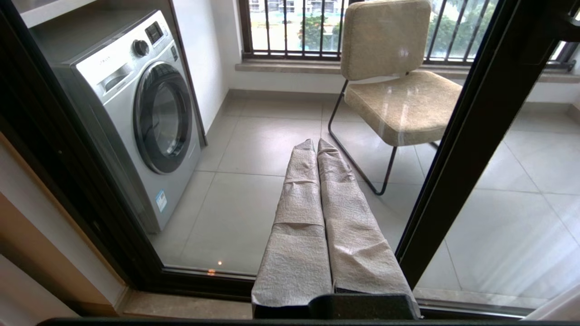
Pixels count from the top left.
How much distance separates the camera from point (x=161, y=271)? 112.9 centimeters
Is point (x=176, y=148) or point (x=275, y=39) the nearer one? Point (x=176, y=148)
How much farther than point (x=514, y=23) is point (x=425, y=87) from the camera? 117.5 centimeters
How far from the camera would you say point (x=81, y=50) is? 87.4 centimeters
